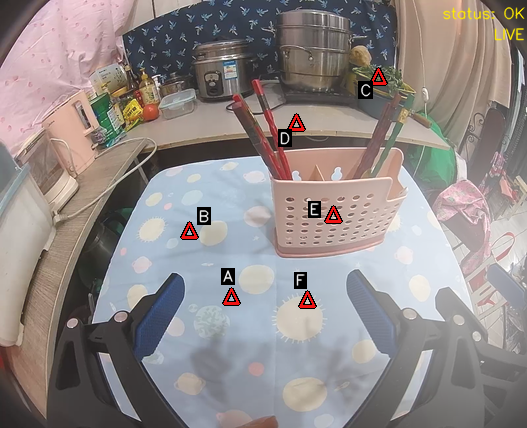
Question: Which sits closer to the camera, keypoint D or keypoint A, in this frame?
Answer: Keypoint A.

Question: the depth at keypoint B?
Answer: About 14.0 inches.

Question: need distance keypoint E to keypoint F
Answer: About 4.8 inches.

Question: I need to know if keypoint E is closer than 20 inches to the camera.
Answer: Yes.

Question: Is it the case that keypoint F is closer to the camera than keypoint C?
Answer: Yes.

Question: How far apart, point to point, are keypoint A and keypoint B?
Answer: About 6.1 inches.

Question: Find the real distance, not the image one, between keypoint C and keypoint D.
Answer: About 13.4 inches.

